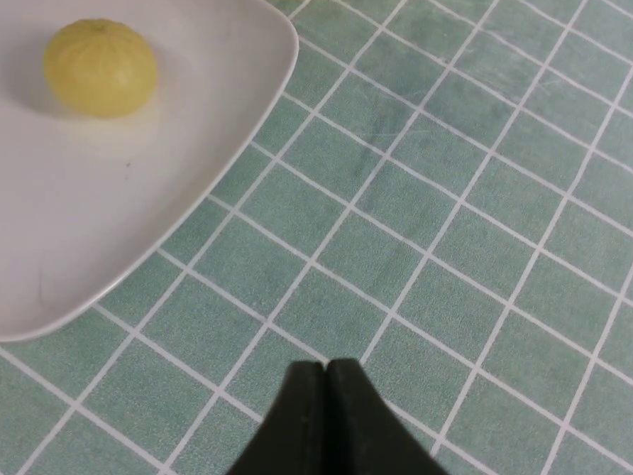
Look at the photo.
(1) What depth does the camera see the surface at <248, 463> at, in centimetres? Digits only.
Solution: 8.1
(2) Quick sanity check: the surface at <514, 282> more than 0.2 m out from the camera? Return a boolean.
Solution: True
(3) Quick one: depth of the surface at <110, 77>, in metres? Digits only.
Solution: 0.315
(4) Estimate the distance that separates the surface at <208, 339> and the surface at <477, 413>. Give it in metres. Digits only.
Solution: 0.133
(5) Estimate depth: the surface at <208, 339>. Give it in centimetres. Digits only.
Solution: 30.7
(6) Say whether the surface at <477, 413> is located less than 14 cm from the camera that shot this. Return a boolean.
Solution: False
